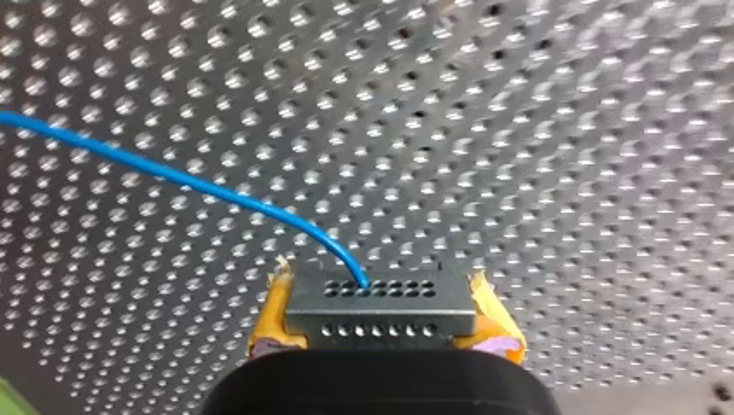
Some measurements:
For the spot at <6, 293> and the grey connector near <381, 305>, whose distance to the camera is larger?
The spot at <6, 293> is further.

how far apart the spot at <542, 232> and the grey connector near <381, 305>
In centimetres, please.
20.4 cm or so.

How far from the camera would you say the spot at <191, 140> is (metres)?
0.272 m or so.

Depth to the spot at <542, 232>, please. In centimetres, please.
It's 29.4 cm away.

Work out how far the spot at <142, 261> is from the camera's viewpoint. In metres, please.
About 0.327 m from the camera.

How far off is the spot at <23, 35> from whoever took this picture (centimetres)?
Estimated at 24.3 cm.

